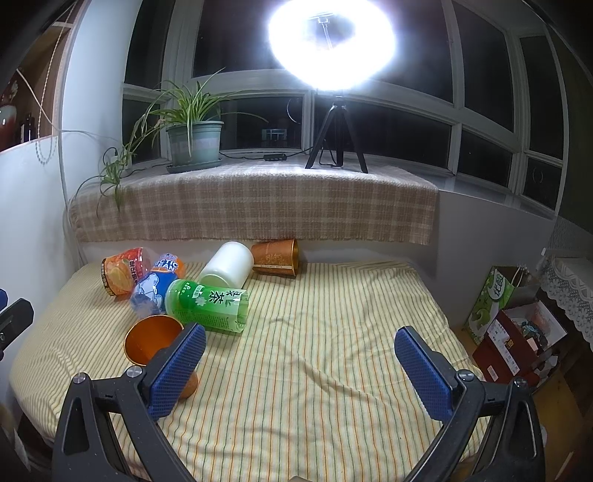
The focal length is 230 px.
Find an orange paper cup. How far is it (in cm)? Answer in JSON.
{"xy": [274, 256], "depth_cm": 41.1}
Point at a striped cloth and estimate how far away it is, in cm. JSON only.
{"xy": [311, 395], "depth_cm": 22.4}
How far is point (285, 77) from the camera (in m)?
0.842
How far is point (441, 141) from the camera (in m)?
1.028
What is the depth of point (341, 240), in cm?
45.4
